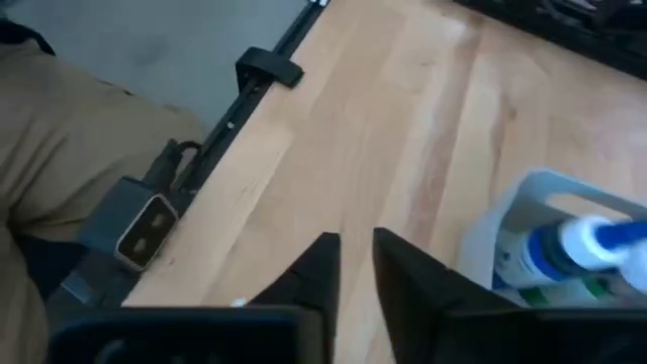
end effector lateral offset to the black frame rail at 228,125: Left by 95 millimeters
the black frame rail at 228,125 height off gripper centerline, wrist view: Up by 2 millimeters
